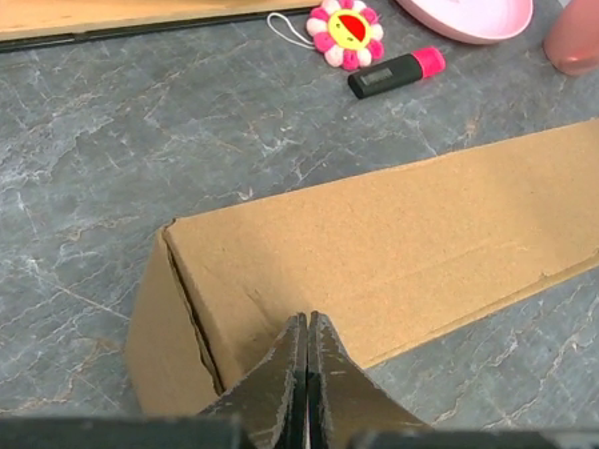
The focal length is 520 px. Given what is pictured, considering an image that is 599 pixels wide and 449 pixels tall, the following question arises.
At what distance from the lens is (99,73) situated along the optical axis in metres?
0.38

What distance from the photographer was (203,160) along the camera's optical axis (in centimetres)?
38.1

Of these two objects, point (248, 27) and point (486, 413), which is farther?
point (248, 27)

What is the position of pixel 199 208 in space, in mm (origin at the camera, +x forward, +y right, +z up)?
(363, -68, 11)

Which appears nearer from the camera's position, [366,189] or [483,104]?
[366,189]

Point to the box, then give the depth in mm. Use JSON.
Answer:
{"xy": [439, 235], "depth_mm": 185}

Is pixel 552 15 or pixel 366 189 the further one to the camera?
pixel 552 15

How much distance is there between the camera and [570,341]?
0.43 m

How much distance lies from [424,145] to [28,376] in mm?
352

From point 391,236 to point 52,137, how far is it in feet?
0.86

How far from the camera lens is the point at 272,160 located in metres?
0.40

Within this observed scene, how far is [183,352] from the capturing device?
0.577ft

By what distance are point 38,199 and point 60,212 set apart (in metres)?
0.02

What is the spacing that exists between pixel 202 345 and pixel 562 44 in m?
0.57

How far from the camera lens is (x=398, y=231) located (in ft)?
0.60

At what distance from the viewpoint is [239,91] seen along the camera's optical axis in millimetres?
420

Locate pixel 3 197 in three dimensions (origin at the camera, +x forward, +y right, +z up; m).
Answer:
(0.320, -0.179, 0.016)

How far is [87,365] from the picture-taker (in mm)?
295
